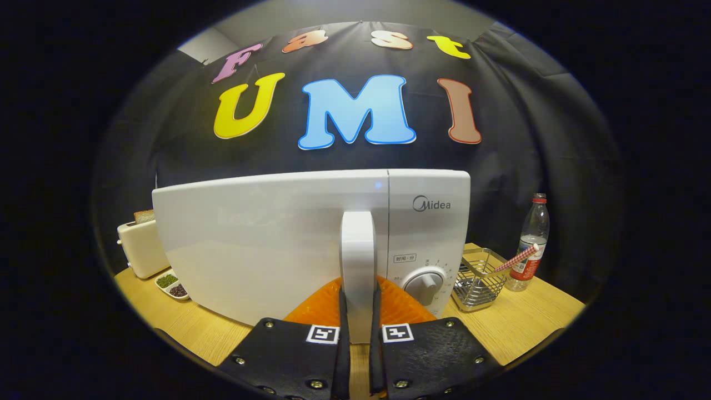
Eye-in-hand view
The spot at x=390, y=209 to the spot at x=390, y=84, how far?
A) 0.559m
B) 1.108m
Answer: A
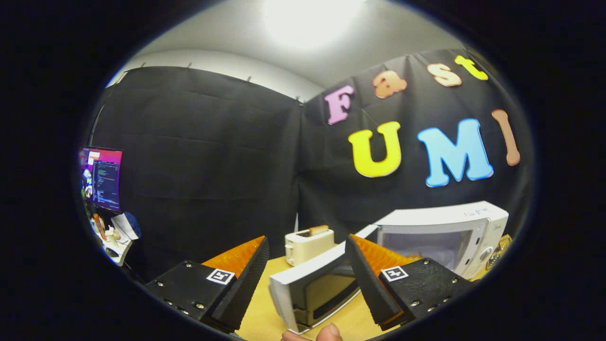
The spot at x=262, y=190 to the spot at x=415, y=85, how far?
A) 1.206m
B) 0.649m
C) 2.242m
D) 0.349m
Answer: A
